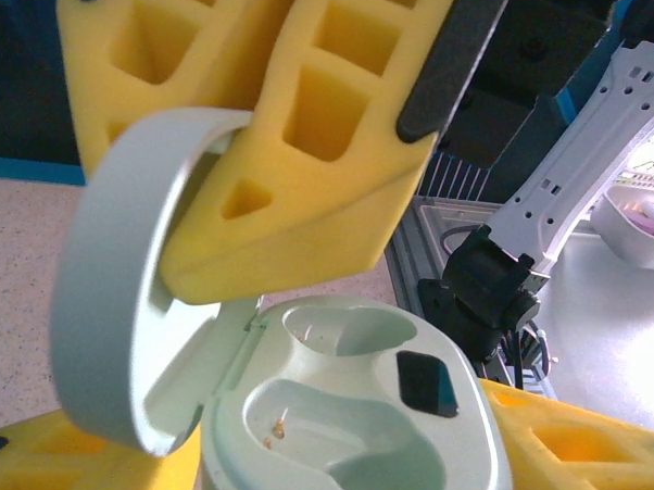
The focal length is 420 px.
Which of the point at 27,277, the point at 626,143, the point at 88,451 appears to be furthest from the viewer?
the point at 27,277

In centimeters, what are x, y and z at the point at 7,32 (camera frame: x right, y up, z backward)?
(-41.4, 27.5, -53.6)

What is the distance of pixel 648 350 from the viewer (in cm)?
53.7

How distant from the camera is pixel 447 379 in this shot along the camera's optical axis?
6.6 cm

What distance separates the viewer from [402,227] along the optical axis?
0.64 metres

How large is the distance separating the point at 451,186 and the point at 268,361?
27.27 inches

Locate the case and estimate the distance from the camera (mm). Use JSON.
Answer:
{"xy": [356, 418], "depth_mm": 60}

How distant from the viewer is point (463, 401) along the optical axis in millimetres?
62

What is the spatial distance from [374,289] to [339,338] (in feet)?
1.50

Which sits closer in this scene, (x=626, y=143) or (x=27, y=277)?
(x=626, y=143)

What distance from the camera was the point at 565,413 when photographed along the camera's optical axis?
0.07 m

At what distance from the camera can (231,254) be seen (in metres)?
0.05

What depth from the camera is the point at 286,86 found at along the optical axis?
0.05 m

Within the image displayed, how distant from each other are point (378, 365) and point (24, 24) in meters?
0.68

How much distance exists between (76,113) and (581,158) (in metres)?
0.38

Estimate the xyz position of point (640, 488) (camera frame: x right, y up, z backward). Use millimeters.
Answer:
(39, -30, -53)

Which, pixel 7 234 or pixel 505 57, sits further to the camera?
pixel 7 234

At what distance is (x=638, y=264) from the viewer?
667mm
